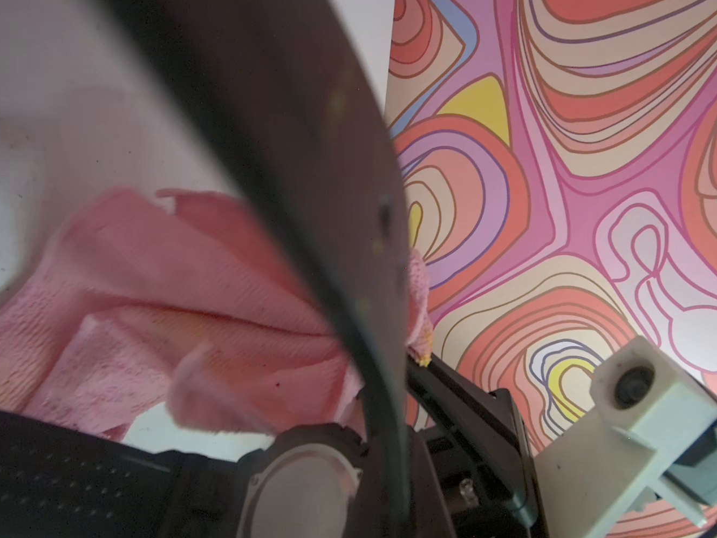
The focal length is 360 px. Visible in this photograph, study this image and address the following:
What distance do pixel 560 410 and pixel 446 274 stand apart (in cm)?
26.7

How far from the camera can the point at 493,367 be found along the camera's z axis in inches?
22.90

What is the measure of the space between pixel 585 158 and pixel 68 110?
20.99 inches

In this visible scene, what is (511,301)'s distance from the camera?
54.7 cm

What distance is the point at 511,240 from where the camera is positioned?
0.527 m

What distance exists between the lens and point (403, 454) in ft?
0.262

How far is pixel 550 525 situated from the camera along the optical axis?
147 millimetres

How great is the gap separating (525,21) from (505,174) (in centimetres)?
19.2

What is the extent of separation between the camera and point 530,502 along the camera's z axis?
0.147 metres

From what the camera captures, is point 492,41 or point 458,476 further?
point 492,41

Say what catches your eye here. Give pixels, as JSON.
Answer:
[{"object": "black watch", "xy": [298, 495]}]

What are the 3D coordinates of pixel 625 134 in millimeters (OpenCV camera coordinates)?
(351, -167, 438)

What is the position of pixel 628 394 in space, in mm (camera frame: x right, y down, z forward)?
(110, 48, 139)

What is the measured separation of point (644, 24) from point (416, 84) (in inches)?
11.68

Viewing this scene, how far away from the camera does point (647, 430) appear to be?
125 mm

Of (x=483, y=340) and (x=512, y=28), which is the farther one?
(x=483, y=340)

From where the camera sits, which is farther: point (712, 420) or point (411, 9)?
point (411, 9)

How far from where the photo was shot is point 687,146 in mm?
414
